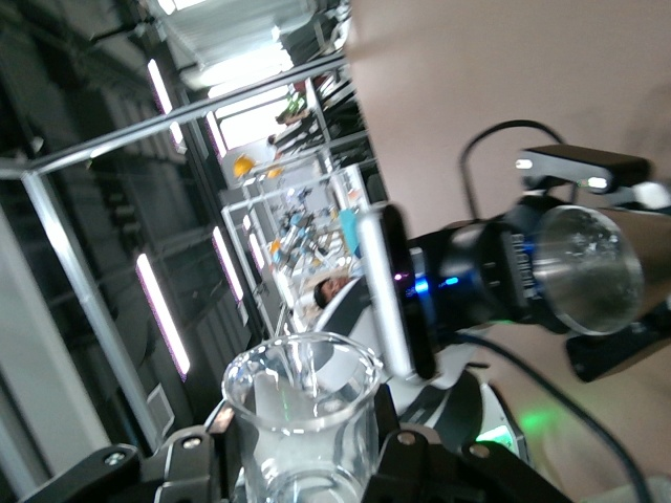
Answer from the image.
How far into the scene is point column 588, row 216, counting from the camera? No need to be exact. 7 inches.
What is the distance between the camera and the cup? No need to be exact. 6 inches.
